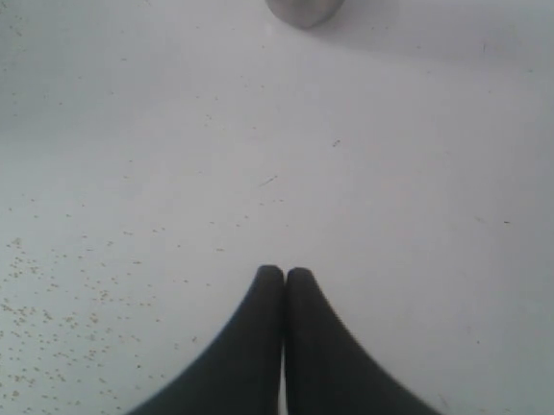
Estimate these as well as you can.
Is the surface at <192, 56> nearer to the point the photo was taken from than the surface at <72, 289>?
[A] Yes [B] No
B
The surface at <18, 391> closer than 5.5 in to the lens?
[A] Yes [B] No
B
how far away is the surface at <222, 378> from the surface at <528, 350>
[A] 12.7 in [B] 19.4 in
A
